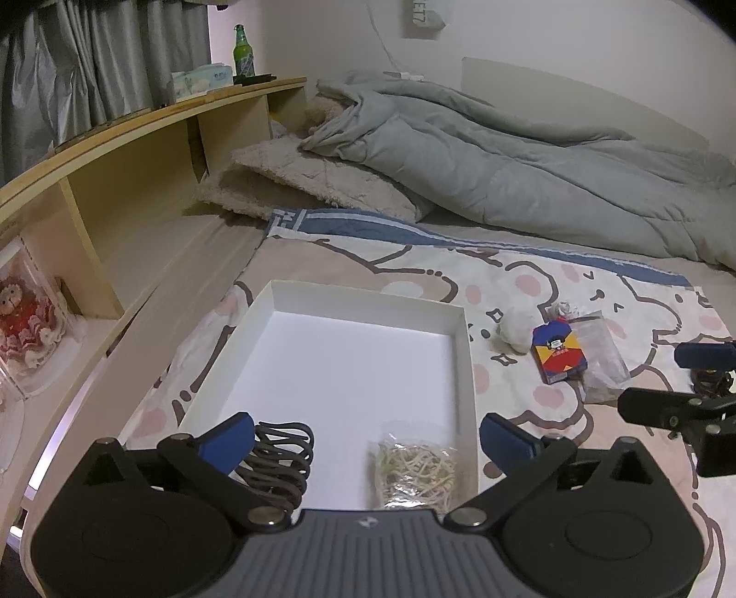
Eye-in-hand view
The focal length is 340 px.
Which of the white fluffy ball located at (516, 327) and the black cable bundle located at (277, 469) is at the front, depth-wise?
black cable bundle
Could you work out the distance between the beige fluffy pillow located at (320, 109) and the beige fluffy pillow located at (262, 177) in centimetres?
20.5
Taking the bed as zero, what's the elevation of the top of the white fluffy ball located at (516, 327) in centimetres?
2.9
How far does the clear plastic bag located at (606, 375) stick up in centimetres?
3.7
